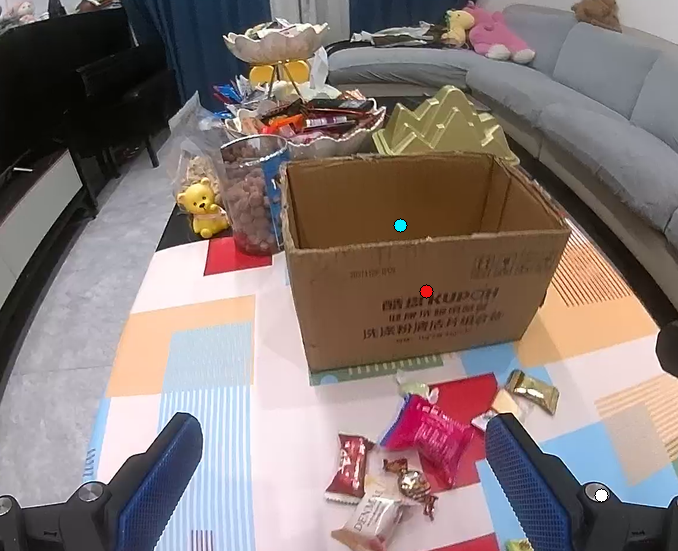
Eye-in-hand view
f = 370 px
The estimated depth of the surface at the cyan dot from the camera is 41 cm.
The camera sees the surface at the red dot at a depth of 28 cm.
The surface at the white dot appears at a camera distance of 6 cm.
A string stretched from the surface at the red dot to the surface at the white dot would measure 23 cm.
